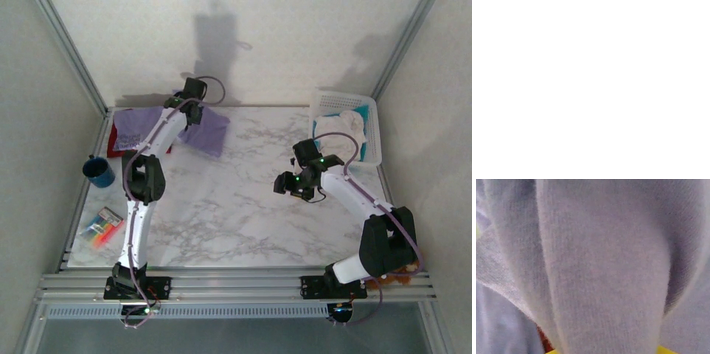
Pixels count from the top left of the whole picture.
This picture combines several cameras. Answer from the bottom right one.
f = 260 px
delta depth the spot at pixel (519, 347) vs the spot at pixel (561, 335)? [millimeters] Just about 146 millimetres.
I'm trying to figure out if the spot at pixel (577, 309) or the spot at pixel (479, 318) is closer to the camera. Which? Looks like the spot at pixel (577, 309).
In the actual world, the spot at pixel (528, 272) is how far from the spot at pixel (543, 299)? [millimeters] approx 7 millimetres
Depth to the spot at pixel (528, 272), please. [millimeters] 62 millimetres, roughly.
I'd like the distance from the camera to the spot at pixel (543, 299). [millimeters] Close to 61 millimetres.
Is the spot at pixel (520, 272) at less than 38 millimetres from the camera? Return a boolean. false
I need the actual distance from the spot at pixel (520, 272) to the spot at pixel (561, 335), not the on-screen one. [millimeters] ~19 millimetres
